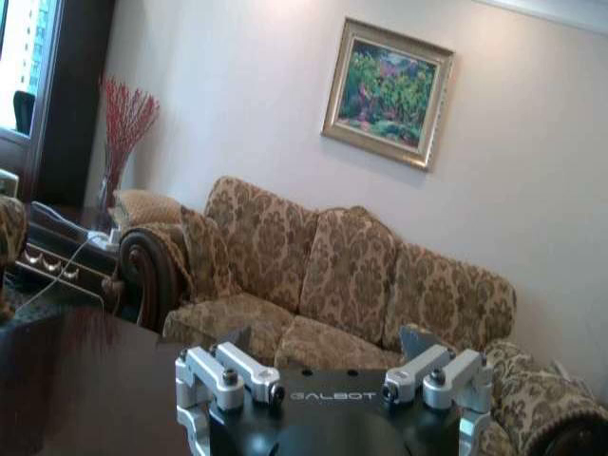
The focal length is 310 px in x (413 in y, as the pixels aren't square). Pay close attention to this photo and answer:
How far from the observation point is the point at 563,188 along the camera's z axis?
2.133 metres

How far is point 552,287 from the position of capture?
84.26 inches

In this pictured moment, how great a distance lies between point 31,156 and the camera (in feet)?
6.953

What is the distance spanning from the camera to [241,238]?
6.678ft

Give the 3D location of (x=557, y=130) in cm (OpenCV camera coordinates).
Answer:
(174.4, -53.9, 213.4)

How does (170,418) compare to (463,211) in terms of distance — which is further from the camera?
(463,211)

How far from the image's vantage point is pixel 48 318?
3.035 ft

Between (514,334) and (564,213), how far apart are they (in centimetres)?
72.5

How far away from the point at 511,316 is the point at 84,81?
10.591 feet

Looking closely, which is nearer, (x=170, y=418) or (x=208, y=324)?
(x=170, y=418)

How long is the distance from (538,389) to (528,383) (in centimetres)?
5.5

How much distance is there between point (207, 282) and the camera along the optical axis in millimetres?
1636

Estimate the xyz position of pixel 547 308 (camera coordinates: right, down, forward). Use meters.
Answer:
(1.685, 0.393, 2.142)

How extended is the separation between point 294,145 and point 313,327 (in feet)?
3.549

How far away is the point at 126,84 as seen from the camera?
2490mm

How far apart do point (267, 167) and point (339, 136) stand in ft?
1.887

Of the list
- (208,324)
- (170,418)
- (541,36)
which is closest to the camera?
(170,418)

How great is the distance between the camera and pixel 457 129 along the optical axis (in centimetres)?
220.9

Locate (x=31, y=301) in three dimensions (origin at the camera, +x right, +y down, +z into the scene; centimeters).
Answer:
(-145.1, 26.9, 160.8)

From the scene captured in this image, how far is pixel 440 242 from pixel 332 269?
846mm

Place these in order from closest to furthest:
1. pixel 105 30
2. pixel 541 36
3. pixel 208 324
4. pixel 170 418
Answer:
pixel 170 418
pixel 208 324
pixel 541 36
pixel 105 30

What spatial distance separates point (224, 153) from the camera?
2405 mm
